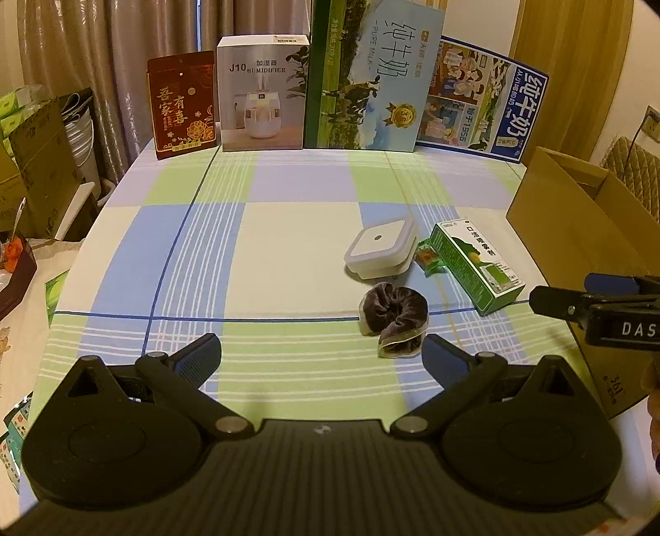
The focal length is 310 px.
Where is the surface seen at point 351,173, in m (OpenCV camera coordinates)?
(0.044, -0.134, 0.455)

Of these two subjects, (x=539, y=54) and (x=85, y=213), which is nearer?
(x=539, y=54)

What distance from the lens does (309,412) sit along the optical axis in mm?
217

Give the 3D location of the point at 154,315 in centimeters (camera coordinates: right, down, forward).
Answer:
(-15.9, 5.1, 25.9)

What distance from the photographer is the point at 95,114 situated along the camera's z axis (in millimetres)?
1015

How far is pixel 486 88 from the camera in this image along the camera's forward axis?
0.46 meters

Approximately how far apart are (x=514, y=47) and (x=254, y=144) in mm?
621

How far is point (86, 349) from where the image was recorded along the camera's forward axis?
0.725ft

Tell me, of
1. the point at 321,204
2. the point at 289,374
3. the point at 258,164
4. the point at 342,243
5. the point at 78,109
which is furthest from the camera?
the point at 78,109

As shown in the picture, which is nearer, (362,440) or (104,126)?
(362,440)

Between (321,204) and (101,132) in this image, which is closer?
(321,204)

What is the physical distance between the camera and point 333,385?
0.767 feet

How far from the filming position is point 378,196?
420 millimetres

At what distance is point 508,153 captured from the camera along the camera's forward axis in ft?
1.84

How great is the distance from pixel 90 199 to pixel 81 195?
0.06m

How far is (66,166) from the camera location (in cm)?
82.8

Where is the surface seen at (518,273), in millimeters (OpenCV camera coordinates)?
(254, 15, 339)

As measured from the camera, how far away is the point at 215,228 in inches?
13.65

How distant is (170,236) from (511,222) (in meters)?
0.47

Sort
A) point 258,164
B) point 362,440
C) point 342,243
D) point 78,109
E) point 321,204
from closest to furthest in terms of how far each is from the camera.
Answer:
point 362,440, point 342,243, point 321,204, point 258,164, point 78,109

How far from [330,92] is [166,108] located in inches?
10.23

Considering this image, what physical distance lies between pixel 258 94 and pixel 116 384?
17.71 inches

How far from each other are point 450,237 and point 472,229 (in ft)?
0.14
